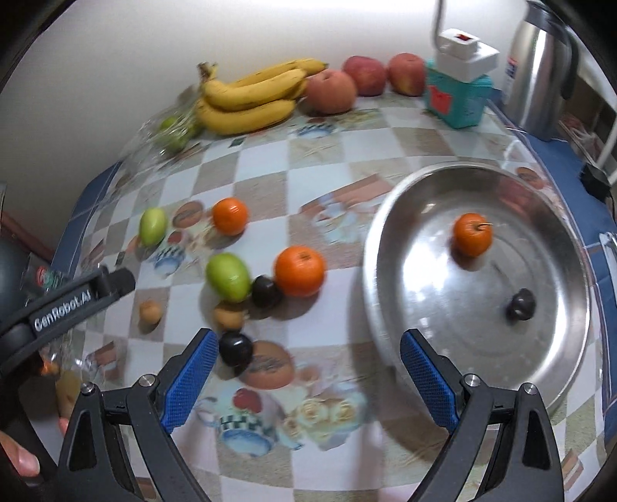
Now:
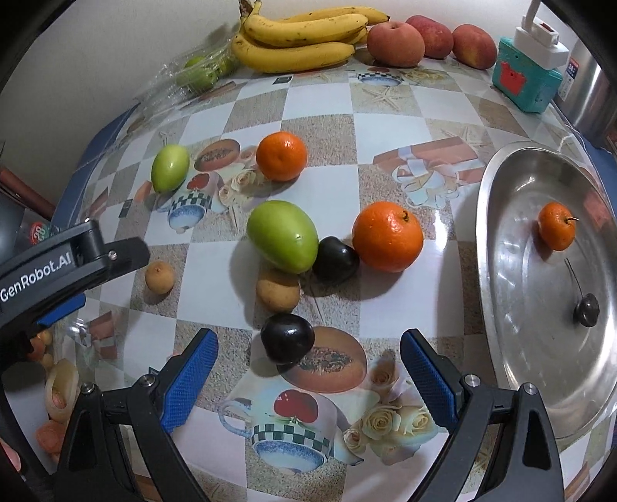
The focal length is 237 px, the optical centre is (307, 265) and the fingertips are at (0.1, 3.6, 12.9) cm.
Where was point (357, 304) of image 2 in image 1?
[285, 322]
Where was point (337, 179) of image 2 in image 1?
[271, 230]
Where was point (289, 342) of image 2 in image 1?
[234, 350]
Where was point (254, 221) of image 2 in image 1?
[208, 269]
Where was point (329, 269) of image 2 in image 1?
[260, 298]
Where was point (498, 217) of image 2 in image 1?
[405, 239]
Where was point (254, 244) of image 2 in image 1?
[210, 285]
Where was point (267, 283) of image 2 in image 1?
[218, 311]
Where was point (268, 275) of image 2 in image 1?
[219, 305]
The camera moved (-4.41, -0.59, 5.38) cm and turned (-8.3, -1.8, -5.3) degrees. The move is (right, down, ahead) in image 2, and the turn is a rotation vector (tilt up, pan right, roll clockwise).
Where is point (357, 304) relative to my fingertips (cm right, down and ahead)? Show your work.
In image 1: (285, 322)
Lens distortion: small
Without the rotation = (285, 322) rotated by (8.3, 1.8, 5.3) degrees = (289, 285)
Shift in x = 289 − 357 = -68 px
Pixels from centre = 289 − 307 = -18 px
Depth = (focal length × move right − pixels from centre × move ahead) ÷ shift = (237 × (-4.41) − (-18) × 5.38) ÷ (-68) = (-1045.17 − (-96.84)) ÷ (-68) = -948.33 ÷ (-68) = 13.9 cm
Right of the camera = (x − centre x) × depth ÷ focal length = (357 − 307) × 13.9 ÷ 237 = 2.9 cm
Down from the camera = (y − centre y) × depth ÷ focal length = (304 − 265) × 13.9 ÷ 237 = 2.3 cm
Offset = (right, down, depth) − fingertips = (2.9, 2.3, 13.9) − (0.1, 3.6, 12.9) = (2.8, -1.3, 1.0) cm
Is that point where the fingertips would close? maybe
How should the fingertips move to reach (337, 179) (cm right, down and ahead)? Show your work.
In image 1: (271, 230)
Lens distortion: small
Without the rotation = (271, 230) rotated by (8.3, 1.8, 5.3) degrees = (283, 191)
Shift in x = 283 − 337 = -54 px
Pixels from centre = 283 − 307 = -24 px
Depth = (focal length × move right − pixels from centre × move ahead) ÷ shift = (237 × (-4.41) − (-24) × 5.38) ÷ (-54) = (-1045.17 − (-129.12)) ÷ (-54) = -916.05 ÷ (-54) = 17.0 cm
Right of the camera ≈ 2.3 cm
Down from the camera ≈ -6.6 cm
Offset = (right, down, depth) − fingertips = (2.3, -6.6, 17.0) − (0.1, 3.6, 12.9) = (2.2, -10.2, 4.1) cm
Is that point where the fingertips would close? no
